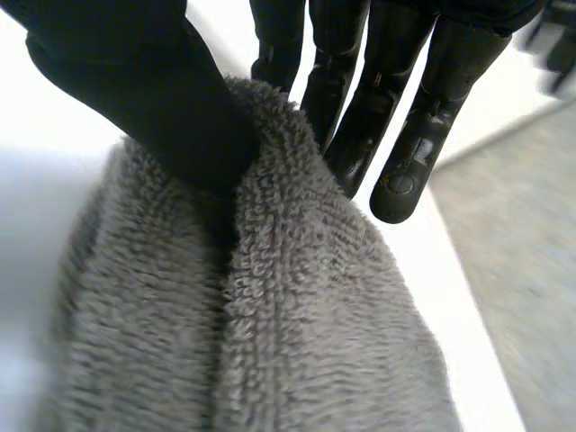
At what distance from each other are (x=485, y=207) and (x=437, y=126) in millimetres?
723

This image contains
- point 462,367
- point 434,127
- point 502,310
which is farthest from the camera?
point 502,310

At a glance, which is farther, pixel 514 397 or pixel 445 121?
pixel 514 397

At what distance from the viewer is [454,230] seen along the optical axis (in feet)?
2.509

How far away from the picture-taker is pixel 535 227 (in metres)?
0.661

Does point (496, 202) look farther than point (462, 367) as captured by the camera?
Yes

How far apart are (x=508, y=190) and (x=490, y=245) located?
12.5cm

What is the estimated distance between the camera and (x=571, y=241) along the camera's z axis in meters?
0.613

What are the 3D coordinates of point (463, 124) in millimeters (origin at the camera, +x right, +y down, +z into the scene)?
(396, -197, 784)

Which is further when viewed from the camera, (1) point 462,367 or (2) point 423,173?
(1) point 462,367

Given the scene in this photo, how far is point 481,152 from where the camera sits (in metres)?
0.810

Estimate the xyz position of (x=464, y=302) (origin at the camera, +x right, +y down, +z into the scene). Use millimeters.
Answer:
(313, 156, 613)

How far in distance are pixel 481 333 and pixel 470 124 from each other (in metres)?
0.449

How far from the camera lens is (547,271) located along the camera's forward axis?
615 mm

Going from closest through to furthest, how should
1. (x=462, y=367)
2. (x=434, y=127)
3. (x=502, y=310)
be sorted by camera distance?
(x=434, y=127) < (x=462, y=367) < (x=502, y=310)

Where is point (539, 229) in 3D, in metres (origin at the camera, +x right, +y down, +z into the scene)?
(0.475, 0.030, 0.654)

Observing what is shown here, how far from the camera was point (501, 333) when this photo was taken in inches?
24.40

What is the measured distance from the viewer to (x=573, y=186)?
25.55 inches

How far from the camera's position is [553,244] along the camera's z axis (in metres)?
0.628

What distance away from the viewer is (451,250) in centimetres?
73.7

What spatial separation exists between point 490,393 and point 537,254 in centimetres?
28.5

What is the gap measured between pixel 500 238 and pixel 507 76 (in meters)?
0.322

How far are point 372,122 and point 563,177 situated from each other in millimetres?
731
